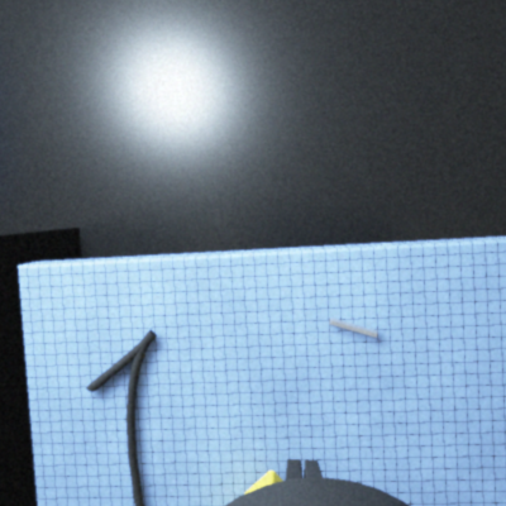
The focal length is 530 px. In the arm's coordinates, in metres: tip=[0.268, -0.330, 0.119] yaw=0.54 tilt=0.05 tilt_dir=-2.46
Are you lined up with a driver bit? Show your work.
Driver bit: pixel (353, 328)
Spot straight below the gripper: (302, 330)
Error right in the picture ≈ 0.034 m
Error up in the picture ≈ 0.004 m
Picture right, in the arm's axes = (cos(yaw), sin(yaw)) = (cos(0.54), sin(0.54)) = (0.858, 0.514)
Picture up, in the arm's axes = (-sin(yaw), cos(yaw)) = (-0.514, 0.858)
Move = error right × picture right + error up × picture up = 0.034 × (0.858, 0.514) + 0.004 × (-0.514, 0.858) = (0.027, 0.021) m
Target = tip + move = (0.268, -0.330) + (0.027, 0.021) = (0.295, -0.309) m
Length of the move = √(0.027² + 0.021²) = 0.034 m
Lined up (within 0.02 m)? 0.034 ≥ 0.02, so no
